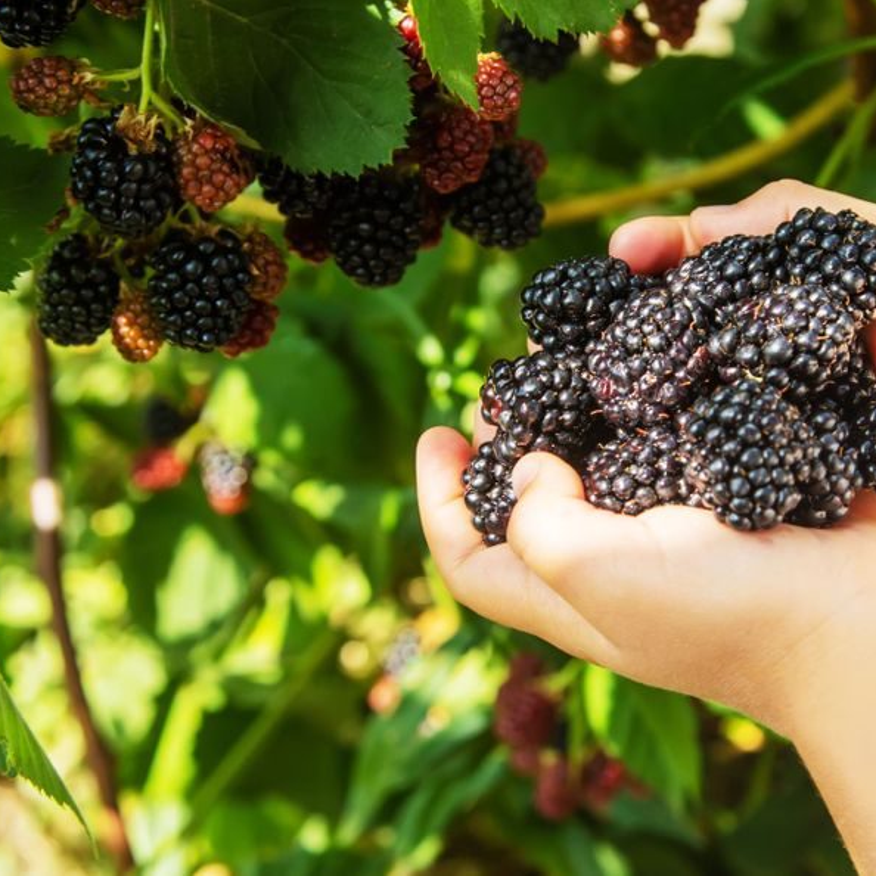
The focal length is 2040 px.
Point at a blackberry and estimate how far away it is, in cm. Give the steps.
Location: (788, 339)
Endpoints: (713, 350), (856, 329)
Span in pixels = √((856 - 713)² + (350 - 329)²) = 145 px
Physical span ≈ 2.8 cm
Distance from the camera = focal length × physical span / span in pixels = 2040 × 2.8 / 145 = 39.4 cm
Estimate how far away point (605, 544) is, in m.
0.37
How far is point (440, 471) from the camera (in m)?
0.43
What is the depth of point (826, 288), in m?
0.40
